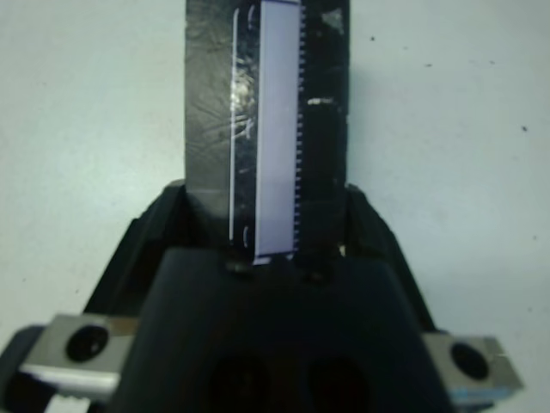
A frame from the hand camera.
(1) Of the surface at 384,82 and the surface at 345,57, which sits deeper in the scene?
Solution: the surface at 384,82
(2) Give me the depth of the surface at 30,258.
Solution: about 10.5 centimetres
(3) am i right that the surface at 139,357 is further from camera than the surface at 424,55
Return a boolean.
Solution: false
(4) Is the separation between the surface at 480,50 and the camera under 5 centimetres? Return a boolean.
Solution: false
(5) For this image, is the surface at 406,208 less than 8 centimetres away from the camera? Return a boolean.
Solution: false
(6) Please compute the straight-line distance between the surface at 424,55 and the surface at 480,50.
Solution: about 3.2 centimetres
